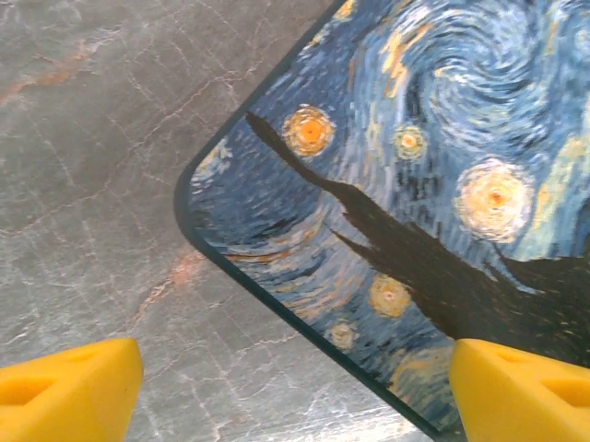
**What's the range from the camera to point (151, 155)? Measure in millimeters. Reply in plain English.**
The camera is separated from point (151, 155) by 159 millimeters.

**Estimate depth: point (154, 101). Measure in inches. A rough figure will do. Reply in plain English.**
Point (154, 101) lies at roughly 6 inches from the camera.

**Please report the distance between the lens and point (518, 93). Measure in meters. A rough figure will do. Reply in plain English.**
The distance between the lens and point (518, 93) is 0.10 meters.

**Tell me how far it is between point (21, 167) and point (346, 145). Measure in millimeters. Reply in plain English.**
The distance separating point (21, 167) and point (346, 145) is roughly 138 millimeters.

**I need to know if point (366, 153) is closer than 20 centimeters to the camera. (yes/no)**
Yes

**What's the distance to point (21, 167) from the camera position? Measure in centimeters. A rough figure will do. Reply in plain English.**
Point (21, 167) has a depth from the camera of 15 centimeters.

